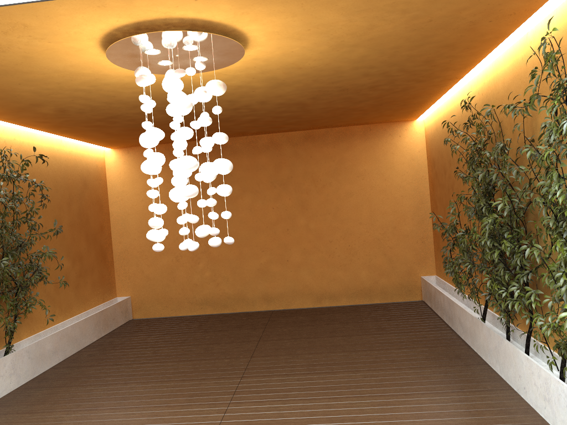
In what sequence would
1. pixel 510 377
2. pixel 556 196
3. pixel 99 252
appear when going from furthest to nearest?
pixel 99 252 > pixel 510 377 > pixel 556 196

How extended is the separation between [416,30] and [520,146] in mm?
1290

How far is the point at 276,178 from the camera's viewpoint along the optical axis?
329 inches

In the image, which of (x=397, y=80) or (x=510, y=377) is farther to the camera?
(x=397, y=80)

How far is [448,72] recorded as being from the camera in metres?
5.10

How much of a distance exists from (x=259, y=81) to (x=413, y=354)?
3.34 metres

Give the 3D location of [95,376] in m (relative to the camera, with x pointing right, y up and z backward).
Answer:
(-2.12, -1.85, -5.54)

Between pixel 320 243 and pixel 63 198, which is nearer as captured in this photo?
pixel 63 198

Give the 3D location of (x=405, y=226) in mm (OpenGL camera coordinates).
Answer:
(2027, -226, -8188)

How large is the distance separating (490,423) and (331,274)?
4.74 m

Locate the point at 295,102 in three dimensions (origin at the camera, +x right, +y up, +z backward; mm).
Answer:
(145, 1339, -5983)

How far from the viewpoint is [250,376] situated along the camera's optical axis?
5.11 metres

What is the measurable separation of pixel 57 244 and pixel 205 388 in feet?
11.1

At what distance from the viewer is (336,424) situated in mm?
3846

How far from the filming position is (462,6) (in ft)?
10.9

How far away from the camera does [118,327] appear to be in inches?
313

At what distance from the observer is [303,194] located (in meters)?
8.32

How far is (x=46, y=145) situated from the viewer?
6.78 metres

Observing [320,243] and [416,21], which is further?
[320,243]

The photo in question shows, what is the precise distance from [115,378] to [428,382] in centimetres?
332

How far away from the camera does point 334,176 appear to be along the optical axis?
827cm

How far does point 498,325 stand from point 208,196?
5.04 meters

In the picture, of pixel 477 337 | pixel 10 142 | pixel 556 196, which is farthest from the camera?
pixel 10 142
